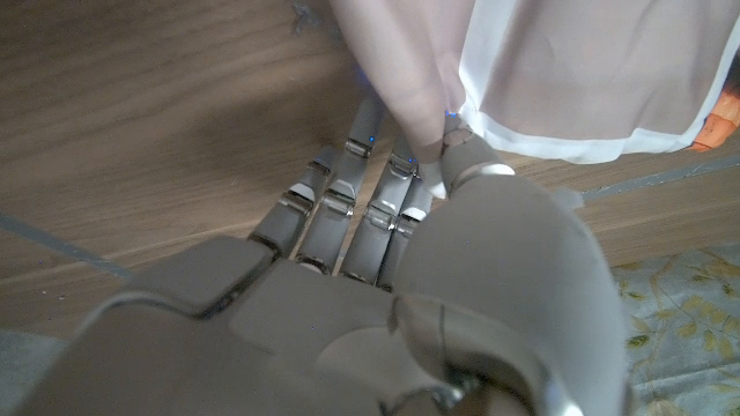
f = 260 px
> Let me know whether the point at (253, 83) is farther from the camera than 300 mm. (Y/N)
N
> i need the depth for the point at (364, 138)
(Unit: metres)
0.129 m
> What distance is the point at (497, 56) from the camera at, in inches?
4.8 in
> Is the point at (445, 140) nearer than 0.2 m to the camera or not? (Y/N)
Y
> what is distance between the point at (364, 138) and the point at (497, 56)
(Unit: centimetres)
7.2 cm
